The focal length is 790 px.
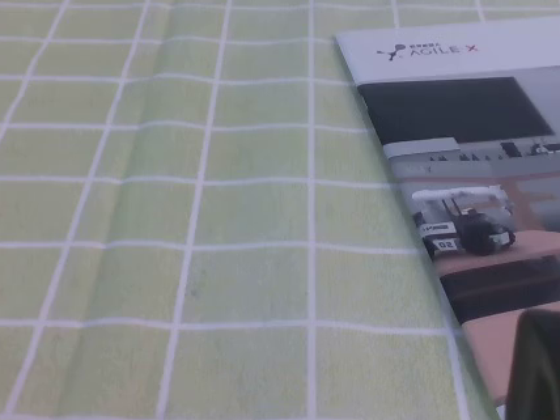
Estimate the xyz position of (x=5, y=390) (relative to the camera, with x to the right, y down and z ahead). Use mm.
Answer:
(-89, 59, 259)

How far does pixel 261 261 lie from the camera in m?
0.302

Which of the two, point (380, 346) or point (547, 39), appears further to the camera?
point (547, 39)

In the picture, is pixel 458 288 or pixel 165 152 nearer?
pixel 458 288

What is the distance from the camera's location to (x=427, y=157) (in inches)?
13.62

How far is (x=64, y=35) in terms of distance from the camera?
0.432 metres

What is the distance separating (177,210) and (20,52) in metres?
0.159

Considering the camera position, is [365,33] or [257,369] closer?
[257,369]

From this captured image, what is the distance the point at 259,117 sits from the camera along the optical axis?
373 mm

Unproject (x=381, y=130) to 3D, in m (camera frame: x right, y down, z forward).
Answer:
(0.046, -0.036, 0.361)

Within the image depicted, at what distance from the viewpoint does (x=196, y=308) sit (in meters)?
0.284

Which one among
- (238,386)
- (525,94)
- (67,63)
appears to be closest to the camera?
(238,386)

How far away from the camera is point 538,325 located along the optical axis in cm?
10.8

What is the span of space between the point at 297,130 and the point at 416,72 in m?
0.076

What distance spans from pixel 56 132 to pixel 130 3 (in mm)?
129

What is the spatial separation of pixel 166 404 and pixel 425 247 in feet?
0.378

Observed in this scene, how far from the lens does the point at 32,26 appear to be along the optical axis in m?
0.441

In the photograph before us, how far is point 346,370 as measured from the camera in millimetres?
264

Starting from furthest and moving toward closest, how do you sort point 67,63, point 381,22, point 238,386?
1. point 381,22
2. point 67,63
3. point 238,386

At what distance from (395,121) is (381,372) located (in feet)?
0.464

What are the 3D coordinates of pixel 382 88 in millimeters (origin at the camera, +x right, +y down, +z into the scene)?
(50, -60, 387)

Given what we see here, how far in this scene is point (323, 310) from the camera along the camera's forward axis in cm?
28.3

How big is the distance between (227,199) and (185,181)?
0.072ft
